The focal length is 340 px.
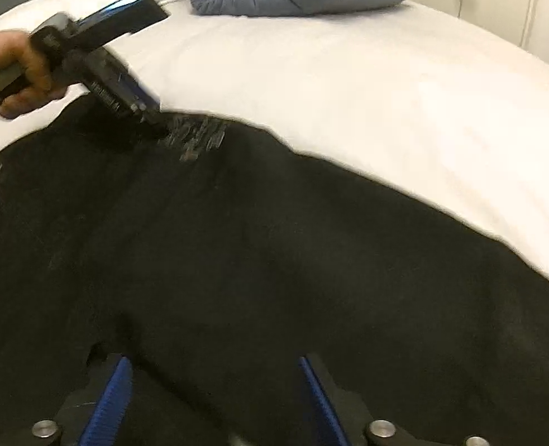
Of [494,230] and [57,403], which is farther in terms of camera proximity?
[494,230]

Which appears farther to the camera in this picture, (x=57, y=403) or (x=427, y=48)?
(x=427, y=48)

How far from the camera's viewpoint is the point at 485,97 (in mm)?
504

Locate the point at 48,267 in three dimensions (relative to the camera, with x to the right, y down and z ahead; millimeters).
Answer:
(-192, 33, 246)

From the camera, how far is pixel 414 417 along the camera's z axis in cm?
17.7

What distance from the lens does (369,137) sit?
38.9 cm

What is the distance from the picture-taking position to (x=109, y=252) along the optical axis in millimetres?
253

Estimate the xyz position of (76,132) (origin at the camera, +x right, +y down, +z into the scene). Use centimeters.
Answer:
(-24.4, -12.5, 37.4)

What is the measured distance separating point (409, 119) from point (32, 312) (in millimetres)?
477

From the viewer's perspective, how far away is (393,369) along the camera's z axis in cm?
19.9

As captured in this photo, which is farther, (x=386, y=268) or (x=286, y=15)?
(x=286, y=15)

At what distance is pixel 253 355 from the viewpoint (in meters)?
0.202

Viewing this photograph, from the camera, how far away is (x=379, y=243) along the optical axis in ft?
0.887

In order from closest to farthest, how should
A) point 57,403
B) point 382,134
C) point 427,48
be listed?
point 57,403 < point 382,134 < point 427,48

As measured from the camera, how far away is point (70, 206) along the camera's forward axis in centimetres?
29.4

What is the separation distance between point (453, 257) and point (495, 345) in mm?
80

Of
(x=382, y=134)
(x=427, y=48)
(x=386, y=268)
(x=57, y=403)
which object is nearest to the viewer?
(x=57, y=403)

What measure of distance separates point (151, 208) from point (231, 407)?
7.33 inches

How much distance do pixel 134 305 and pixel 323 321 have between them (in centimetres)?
13.0

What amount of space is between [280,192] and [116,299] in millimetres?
168

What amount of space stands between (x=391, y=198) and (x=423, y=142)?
137mm

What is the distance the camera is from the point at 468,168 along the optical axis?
1.170ft

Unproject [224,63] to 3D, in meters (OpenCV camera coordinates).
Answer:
(-0.076, -0.280, 0.547)
